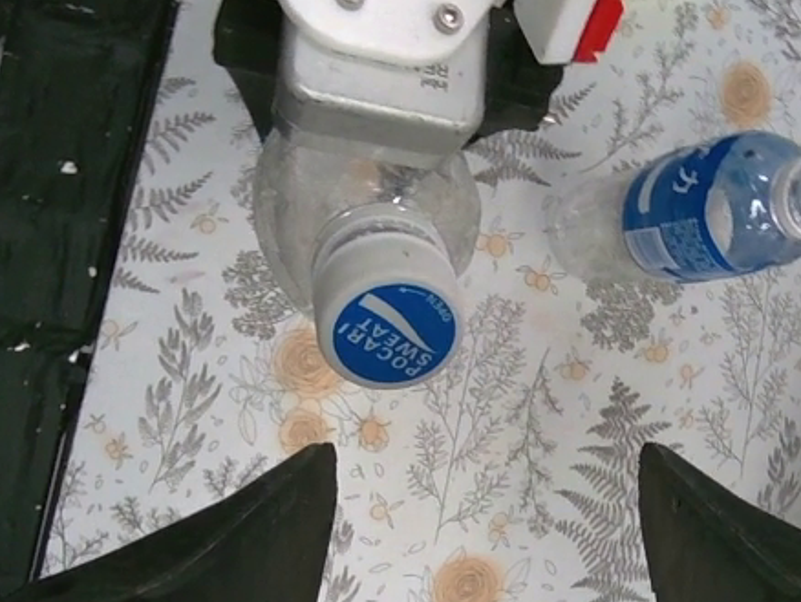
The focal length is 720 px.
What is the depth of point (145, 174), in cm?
36.7
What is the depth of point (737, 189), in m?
0.279
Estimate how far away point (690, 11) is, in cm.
45.1
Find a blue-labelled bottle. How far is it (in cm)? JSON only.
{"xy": [728, 205], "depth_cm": 28.1}
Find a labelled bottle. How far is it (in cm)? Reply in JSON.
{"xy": [366, 240], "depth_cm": 14.8}
